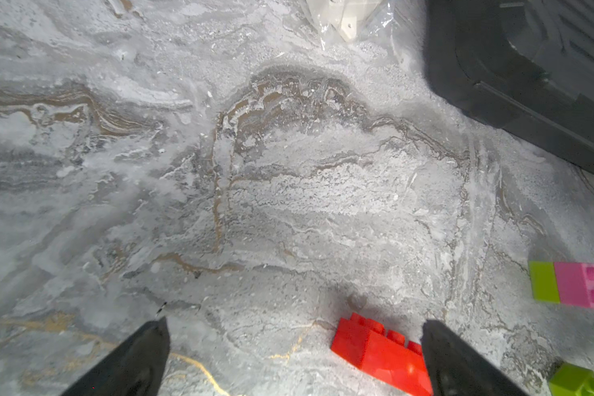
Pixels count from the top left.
(1) Along the viewing direction, how far away is the black case near (541, 59)?
Solution: 18.6 cm.
(2) Is the robot's tool lined up with the long red lego brick near (374, 351), allowing 3.1 cm of error? (Y/N)
Solution: N.
(3) vertical gripper-frame offset to the black case near (541, 59)?
Solution: 7.6 cm up.
(4) How far are the pincers' tips from the magenta brick near (584, 280)?
Solution: 25.1 cm.
(5) What's the spacing between the jaw tips and the lime brick near (541, 268)?
Solution: 25.9 cm.
(6) Do we move right or left to line up with the green brick near (578, 392)?
Solution: Right.
(7) Does the black case near (541, 59) lie on the left-hand or right-hand side of the gripper?
Solution: Right.
